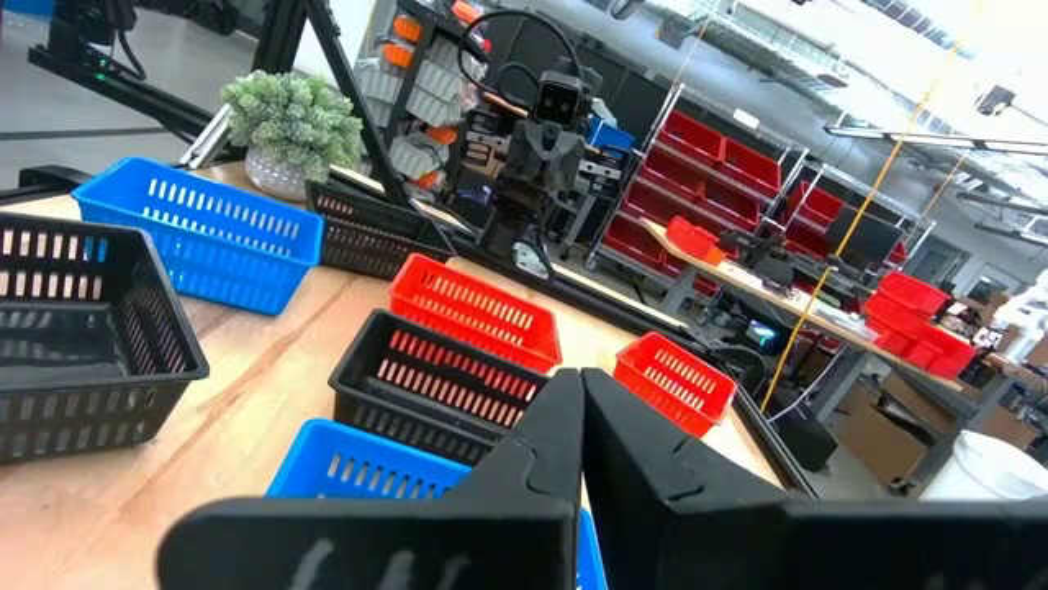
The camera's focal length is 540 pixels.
Prompt: Hit the blue basket at pixel <274, 231> sideways toward the farthest side edge of the frame. Which way is that, right or left? Format: JSON
Response: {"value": "right"}

Prompt: Stitching this image onto the right end of a panorama, would the black basket at pixel <103, 361> sit nearer the stitch line than the far edge? Format: JSON
Response: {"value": "yes"}

